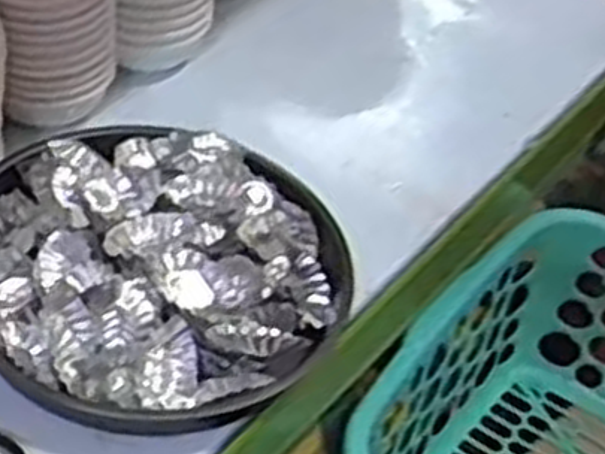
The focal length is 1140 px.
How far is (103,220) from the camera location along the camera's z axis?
24.02 inches

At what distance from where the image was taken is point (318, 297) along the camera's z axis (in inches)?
24.38

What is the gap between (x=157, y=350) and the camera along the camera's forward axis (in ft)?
1.84

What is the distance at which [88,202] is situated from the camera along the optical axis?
61.4 cm

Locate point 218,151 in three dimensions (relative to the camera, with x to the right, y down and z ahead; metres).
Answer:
(-0.049, -0.043, 0.650)

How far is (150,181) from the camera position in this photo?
2.062 ft

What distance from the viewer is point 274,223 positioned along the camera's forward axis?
640mm

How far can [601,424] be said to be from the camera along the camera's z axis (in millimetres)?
895

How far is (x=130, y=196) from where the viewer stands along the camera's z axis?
2.037ft

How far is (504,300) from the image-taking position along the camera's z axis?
842mm

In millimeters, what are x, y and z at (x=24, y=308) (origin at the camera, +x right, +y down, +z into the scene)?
(-145, 42, 579)
